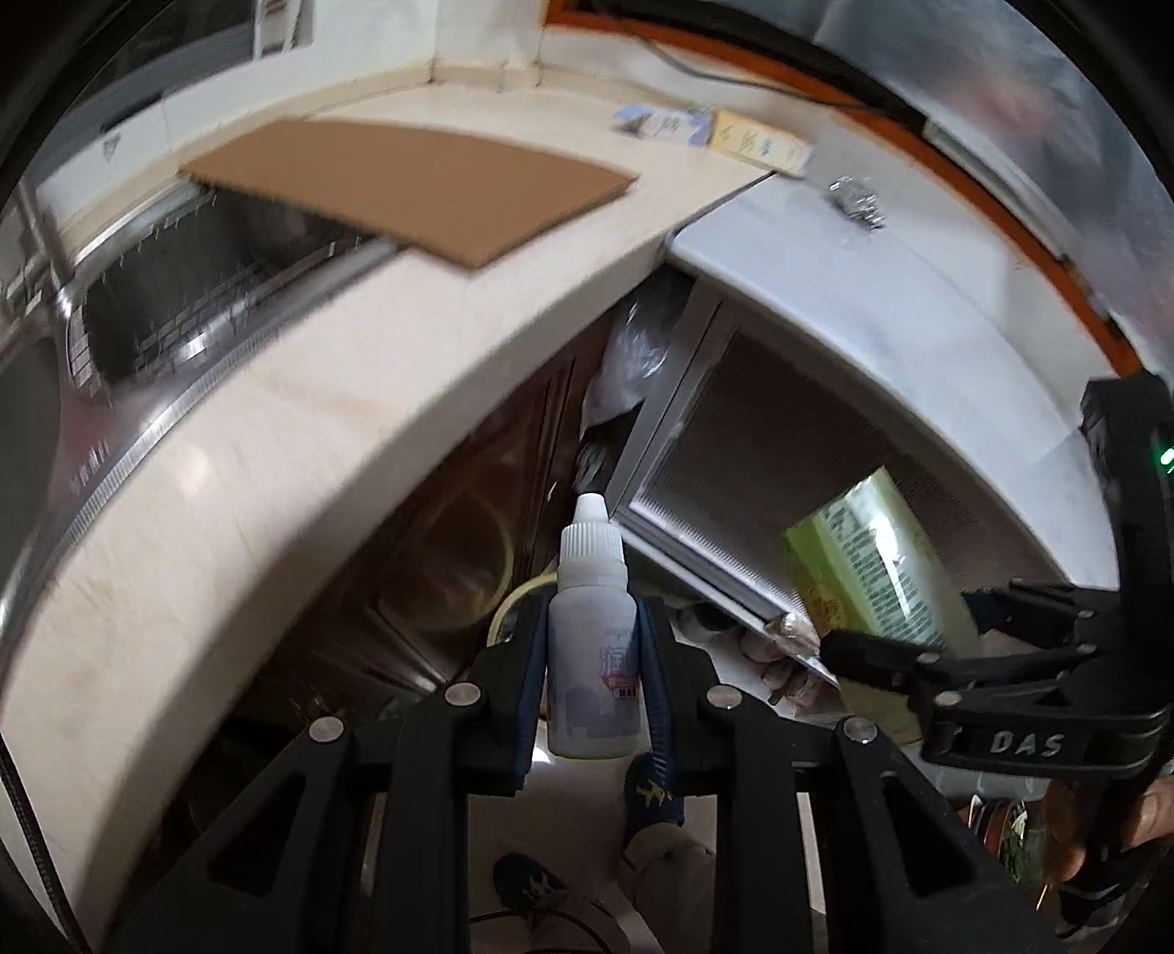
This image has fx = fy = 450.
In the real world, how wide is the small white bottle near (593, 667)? 2.1 centimeters
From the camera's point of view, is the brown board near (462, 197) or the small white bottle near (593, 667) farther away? the brown board
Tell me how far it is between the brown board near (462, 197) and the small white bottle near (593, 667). 25.3 centimeters
